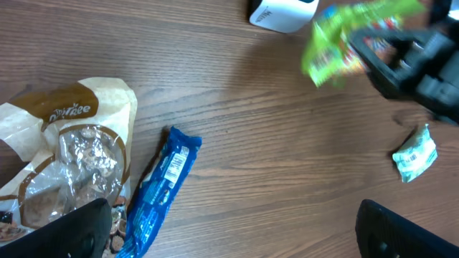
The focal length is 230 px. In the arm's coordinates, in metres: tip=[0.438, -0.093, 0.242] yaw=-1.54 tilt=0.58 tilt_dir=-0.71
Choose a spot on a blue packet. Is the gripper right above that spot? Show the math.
Blue packet: pixel (163, 181)
Going straight down, the gripper lands at: (156, 146)
Error right in the picture ~ 0.003 m
Error up in the picture ~ -0.039 m
Picture right, in the arm's axes = (cos(yaw), sin(yaw)) = (cos(-1.54), sin(-1.54)) = (0.031, -1.000)
Picture up, in the arm's axes = (-sin(yaw), cos(yaw)) = (1.000, 0.031)
Move = error right * picture right + error up * picture up = 0.003 * (0.031, -1.000) + (-0.039) * (1.000, 0.031) = (-0.039, -0.004) m
Goal = tip + move = (0.438, -0.093) + (-0.039, -0.004) = (0.399, -0.097) m
Distance to move = sqrt((-0.039)**2 + (-0.004)**2) = 0.039 m
Lined up (within 0.02 m)? 0.039 >= 0.02, so no
